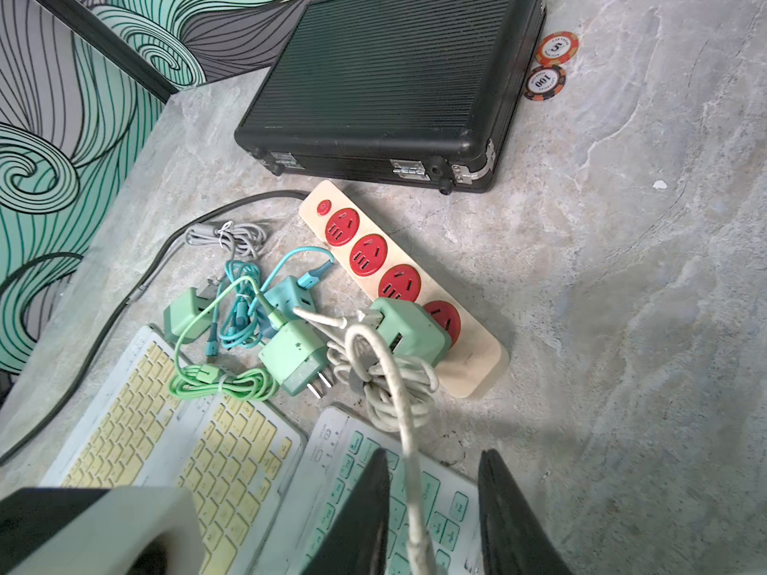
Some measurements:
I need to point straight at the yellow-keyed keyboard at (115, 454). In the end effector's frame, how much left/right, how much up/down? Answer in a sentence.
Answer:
Move 332 millimetres left and 213 millimetres down.
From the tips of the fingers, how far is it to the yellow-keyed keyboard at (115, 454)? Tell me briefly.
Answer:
About 427 millimetres.
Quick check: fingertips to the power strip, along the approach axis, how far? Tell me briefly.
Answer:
Approx. 182 millimetres.
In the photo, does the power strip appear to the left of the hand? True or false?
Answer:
True.
